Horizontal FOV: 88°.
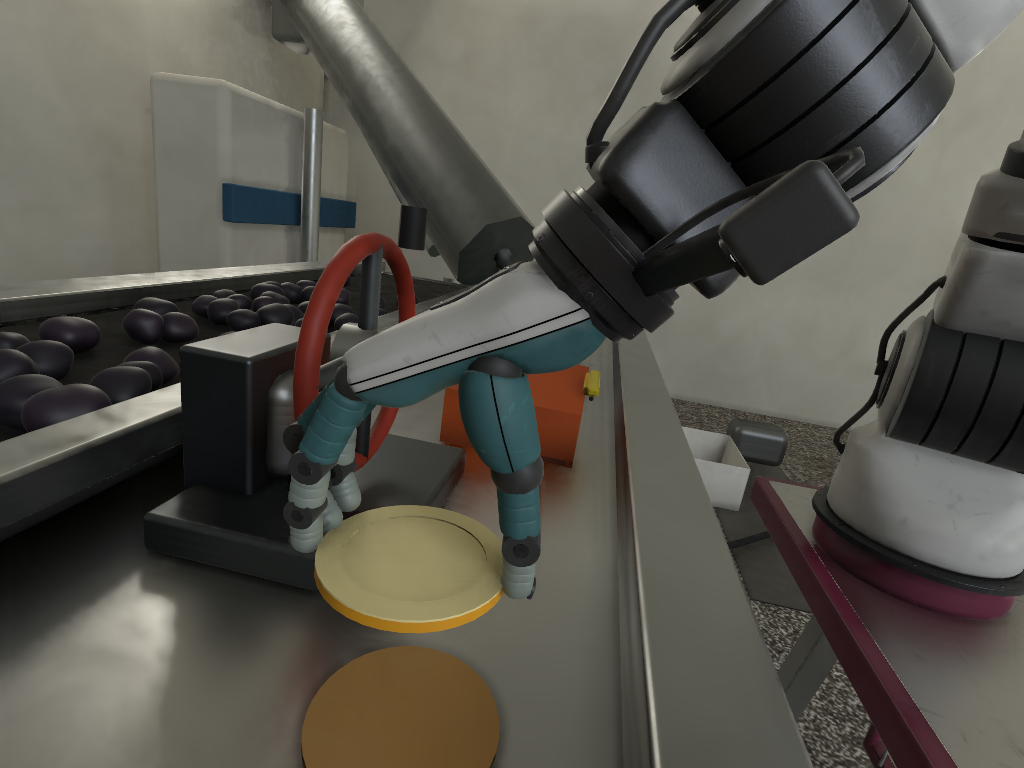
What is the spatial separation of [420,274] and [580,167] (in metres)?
1.485

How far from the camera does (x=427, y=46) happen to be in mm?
3885

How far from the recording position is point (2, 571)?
13.52 inches

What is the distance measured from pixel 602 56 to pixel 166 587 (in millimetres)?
4217

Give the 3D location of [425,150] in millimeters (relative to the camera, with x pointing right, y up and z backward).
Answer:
(-334, 902, -2065)

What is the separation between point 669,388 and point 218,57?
144.06 inches

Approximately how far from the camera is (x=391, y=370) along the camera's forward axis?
8.05 inches

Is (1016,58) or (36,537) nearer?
(36,537)

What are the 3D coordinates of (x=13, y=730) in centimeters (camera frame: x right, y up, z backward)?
(-23.3, -16.2, -25.0)

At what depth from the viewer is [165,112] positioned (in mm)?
2391

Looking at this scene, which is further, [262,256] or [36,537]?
[262,256]

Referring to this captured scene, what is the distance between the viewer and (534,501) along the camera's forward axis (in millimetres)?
222

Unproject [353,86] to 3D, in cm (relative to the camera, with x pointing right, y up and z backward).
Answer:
(-70.7, 132.7, -238.4)

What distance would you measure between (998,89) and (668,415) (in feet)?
14.372

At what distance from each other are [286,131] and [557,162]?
1.923m

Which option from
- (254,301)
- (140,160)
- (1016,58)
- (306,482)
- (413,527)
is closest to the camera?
(306,482)

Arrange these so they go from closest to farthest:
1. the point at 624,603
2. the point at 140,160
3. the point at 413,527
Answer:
1. the point at 413,527
2. the point at 624,603
3. the point at 140,160

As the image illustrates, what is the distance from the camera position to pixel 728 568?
1.170ft

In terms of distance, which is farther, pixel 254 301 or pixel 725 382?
pixel 725 382

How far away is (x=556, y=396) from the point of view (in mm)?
654

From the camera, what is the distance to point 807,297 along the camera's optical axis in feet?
12.705

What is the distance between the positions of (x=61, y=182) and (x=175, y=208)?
0.418 metres

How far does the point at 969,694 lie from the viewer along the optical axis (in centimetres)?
36.1
